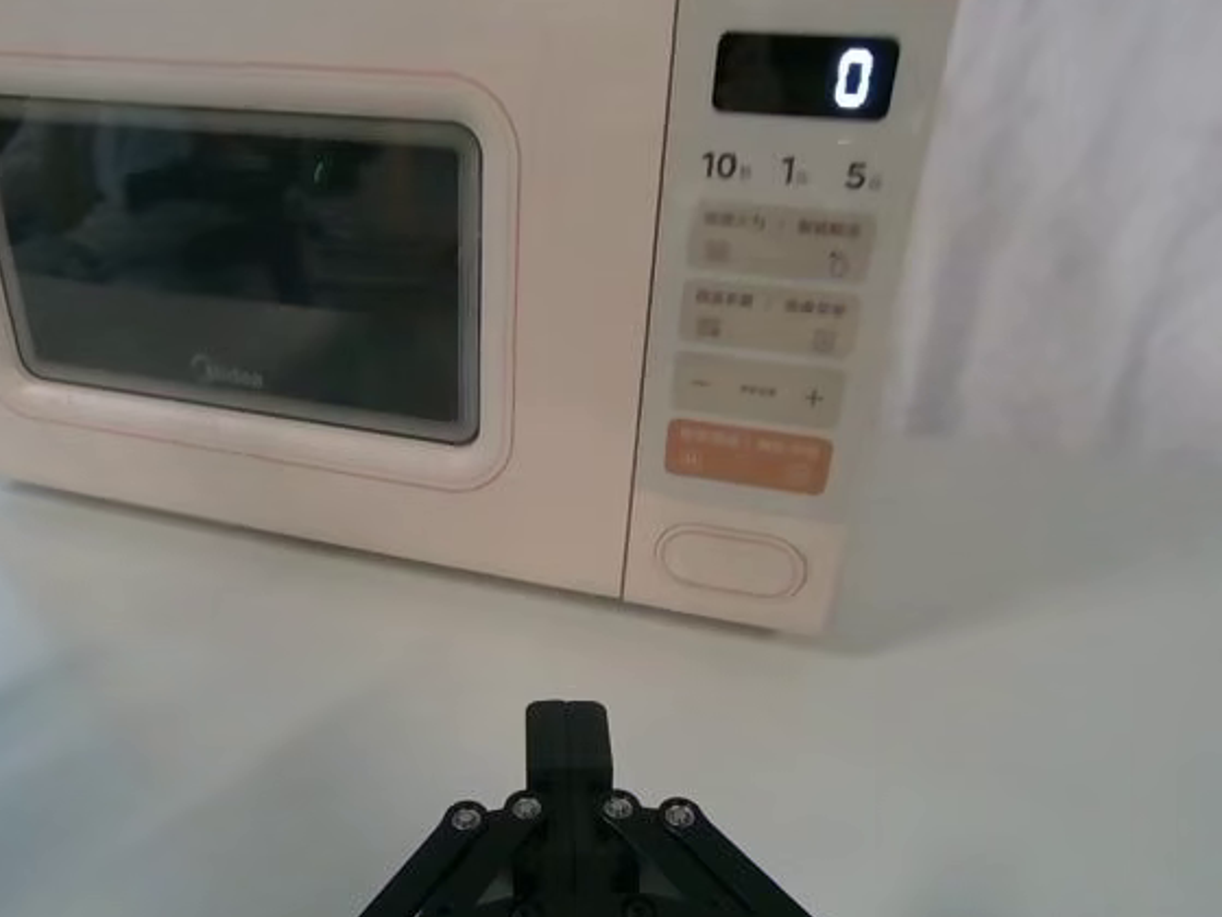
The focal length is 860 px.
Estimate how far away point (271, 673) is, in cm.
32.6
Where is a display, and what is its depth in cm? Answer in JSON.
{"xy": [821, 77], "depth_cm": 25.1}
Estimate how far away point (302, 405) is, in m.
0.361
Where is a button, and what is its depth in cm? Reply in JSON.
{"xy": [753, 564], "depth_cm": 32.5}
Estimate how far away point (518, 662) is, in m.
0.337
